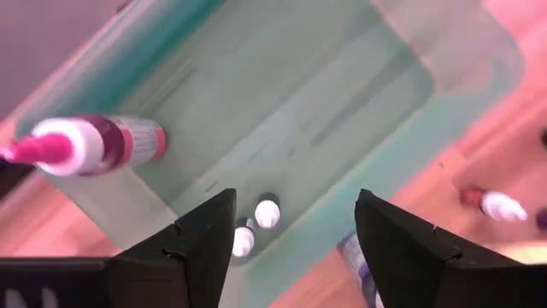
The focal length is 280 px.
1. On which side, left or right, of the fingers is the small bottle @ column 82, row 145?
left
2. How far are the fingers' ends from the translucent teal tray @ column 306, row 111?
about 128 millimetres
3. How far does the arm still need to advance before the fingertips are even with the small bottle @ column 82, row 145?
about 27 millimetres
